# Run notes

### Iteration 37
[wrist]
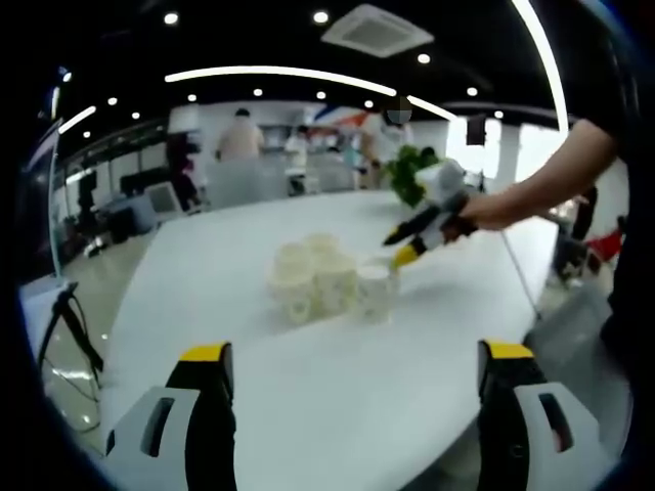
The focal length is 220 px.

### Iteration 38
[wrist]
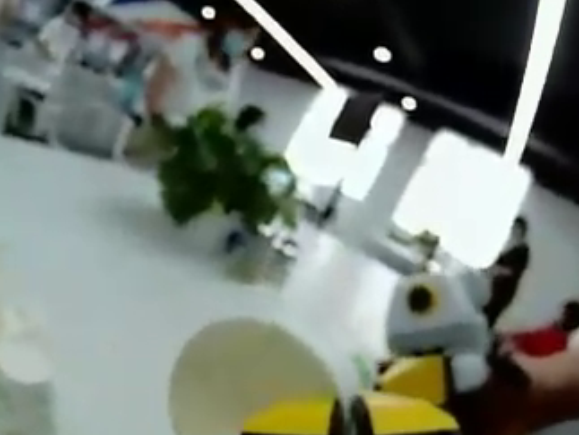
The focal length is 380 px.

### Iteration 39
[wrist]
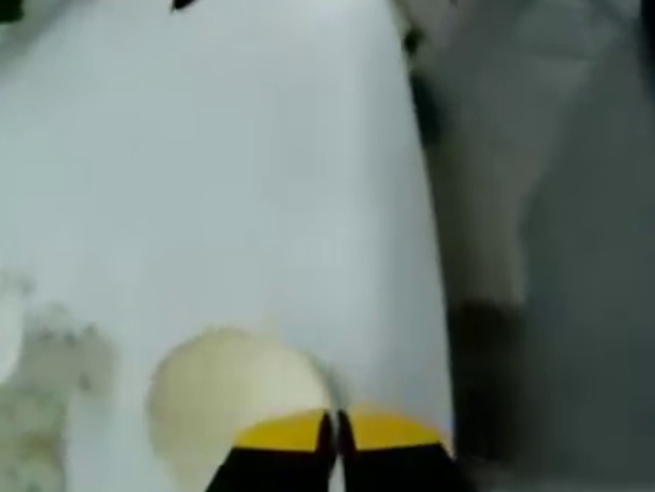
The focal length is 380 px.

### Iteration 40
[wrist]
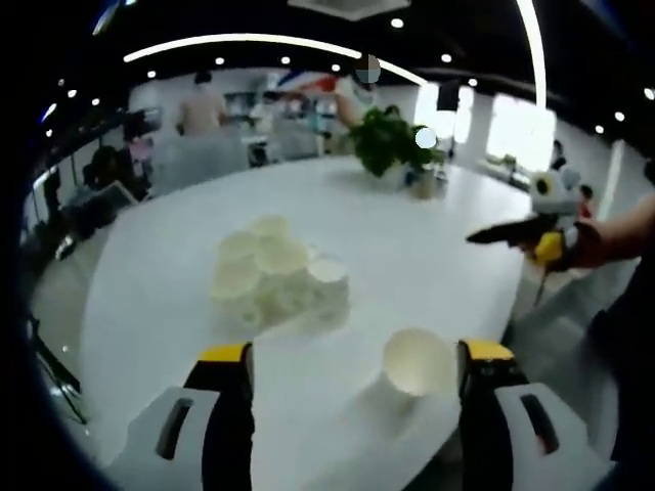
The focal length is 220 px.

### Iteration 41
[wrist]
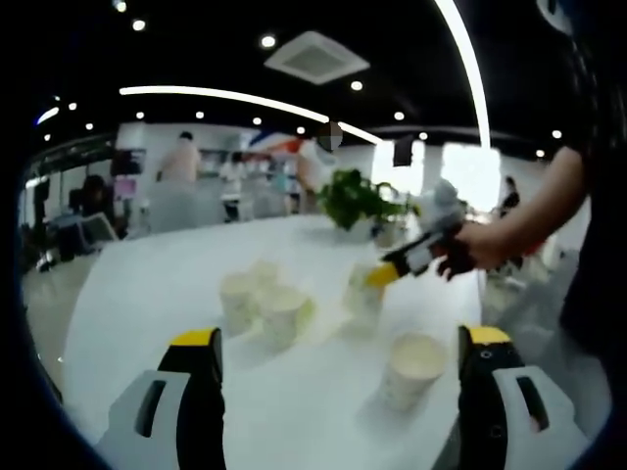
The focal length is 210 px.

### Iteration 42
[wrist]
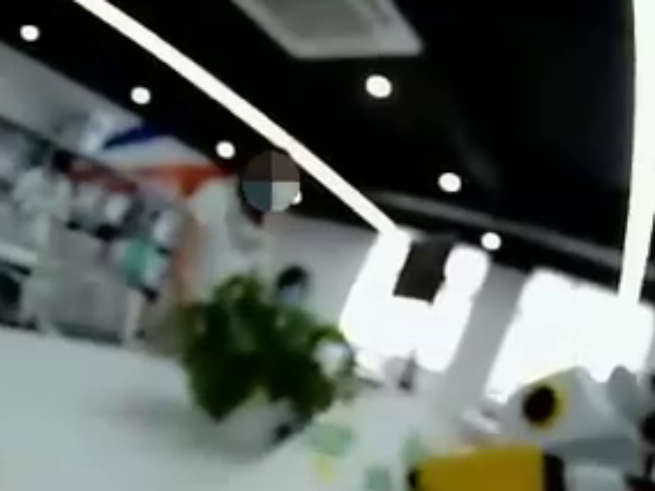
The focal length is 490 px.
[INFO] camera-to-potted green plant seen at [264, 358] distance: 79.3 centimetres.
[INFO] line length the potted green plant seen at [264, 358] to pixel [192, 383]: 15.3 centimetres.
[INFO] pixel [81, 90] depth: 489.5 centimetres.
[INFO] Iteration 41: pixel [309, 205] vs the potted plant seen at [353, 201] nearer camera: The potted plant seen at [353, 201].
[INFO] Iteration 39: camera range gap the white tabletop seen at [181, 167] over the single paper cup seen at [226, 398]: 14.8 centimetres.
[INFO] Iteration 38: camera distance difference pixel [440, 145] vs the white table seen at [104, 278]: 479.4 centimetres.
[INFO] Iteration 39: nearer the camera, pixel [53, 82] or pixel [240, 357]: Pixel [240, 357].
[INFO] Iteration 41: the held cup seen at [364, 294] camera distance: 30.3 centimetres.
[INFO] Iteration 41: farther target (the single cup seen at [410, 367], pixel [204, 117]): Pixel [204, 117].
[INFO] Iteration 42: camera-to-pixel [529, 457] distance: 13.7 centimetres.
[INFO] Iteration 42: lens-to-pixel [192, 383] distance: 83.0 centimetres.
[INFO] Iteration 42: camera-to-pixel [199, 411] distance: 99.9 centimetres.
